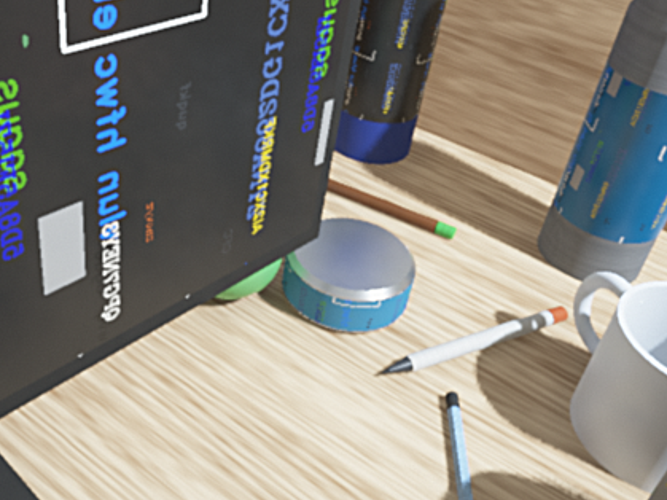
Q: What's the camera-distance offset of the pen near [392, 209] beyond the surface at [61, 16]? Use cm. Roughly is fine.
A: 37 centimetres
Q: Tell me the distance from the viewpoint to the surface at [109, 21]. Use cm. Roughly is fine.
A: 24 centimetres
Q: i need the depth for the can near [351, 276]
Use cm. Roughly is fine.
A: 48 centimetres
